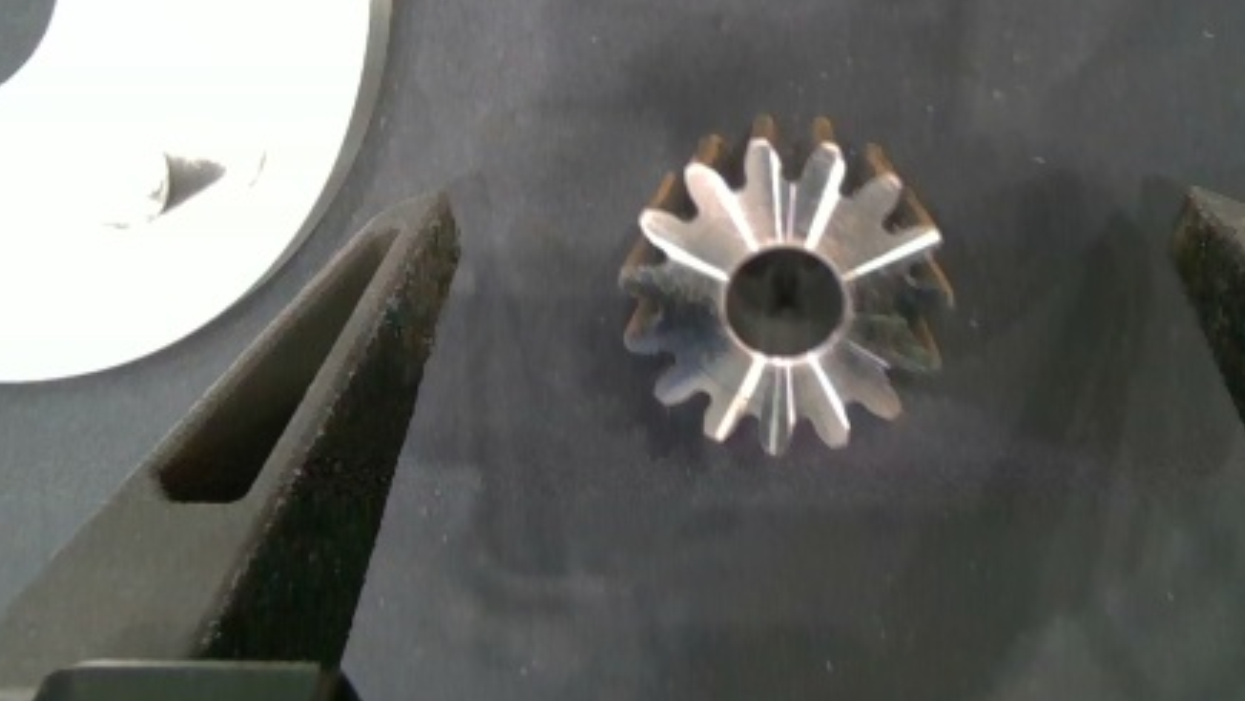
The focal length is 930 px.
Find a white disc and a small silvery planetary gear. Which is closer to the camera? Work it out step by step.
White disc: pixel (1, 258), depth ≈ 14.4 cm
Small silvery planetary gear: pixel (782, 276), depth ≈ 11.3 cm
Depths: 11.3 < 14.4
Closer to the camera: small silvery planetary gear
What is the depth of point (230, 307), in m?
0.146
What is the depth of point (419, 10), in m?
0.136
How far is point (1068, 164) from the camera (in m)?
0.137
